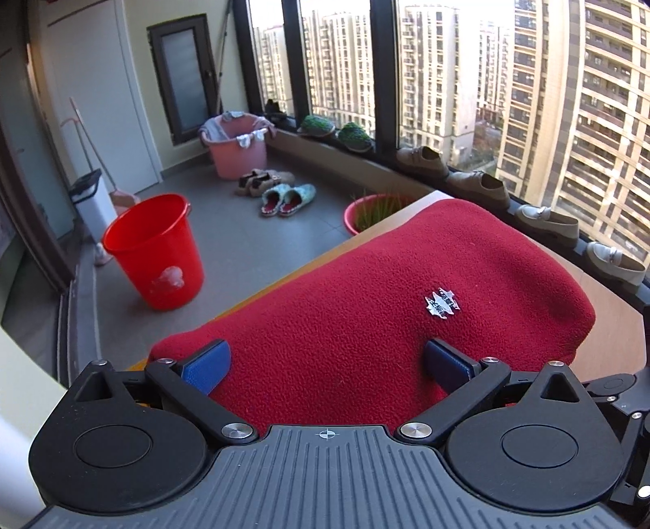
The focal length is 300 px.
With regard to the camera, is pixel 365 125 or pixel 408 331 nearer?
pixel 408 331

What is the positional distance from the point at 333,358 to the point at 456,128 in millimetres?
1207

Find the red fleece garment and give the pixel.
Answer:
(365, 293)

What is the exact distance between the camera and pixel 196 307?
1.03 m

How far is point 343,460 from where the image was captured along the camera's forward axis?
5.4 centimetres

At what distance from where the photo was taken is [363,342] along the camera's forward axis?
14.4cm

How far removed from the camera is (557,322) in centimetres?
14.3

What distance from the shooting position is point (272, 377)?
5.05 inches

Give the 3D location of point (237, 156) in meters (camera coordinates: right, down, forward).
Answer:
(-0.507, -0.658, 1.657)

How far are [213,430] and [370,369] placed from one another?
8.4cm

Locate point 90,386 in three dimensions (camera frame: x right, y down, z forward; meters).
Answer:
(-0.071, 0.036, 0.066)

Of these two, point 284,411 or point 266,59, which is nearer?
point 284,411

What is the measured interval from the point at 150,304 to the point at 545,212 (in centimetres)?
137.5

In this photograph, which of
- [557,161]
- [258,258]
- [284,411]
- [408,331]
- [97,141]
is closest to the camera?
[284,411]

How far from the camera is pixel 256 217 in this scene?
1439 millimetres

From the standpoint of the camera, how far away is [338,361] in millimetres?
133

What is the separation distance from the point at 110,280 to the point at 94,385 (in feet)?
4.77

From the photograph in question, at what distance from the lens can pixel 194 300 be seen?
1062 mm
